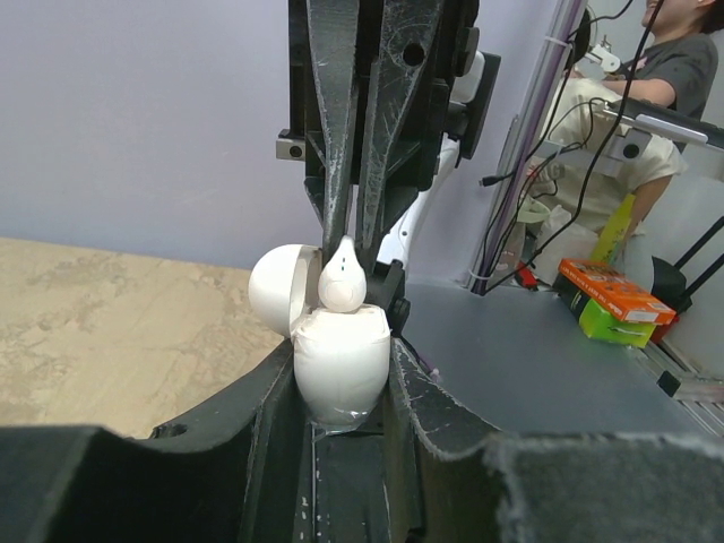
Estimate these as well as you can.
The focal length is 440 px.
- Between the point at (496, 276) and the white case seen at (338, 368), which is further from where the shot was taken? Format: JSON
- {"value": "point at (496, 276)"}
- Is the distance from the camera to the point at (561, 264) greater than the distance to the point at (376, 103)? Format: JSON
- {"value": true}
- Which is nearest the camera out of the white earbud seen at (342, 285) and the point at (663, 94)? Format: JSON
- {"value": "white earbud seen at (342, 285)"}
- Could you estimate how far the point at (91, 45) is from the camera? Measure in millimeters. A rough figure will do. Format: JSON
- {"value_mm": 587}
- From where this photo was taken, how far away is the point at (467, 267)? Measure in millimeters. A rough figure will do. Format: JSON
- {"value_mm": 809}
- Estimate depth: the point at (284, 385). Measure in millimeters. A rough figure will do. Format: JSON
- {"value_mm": 99}
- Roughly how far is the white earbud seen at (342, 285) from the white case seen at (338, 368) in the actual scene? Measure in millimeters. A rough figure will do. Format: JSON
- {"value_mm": 38}
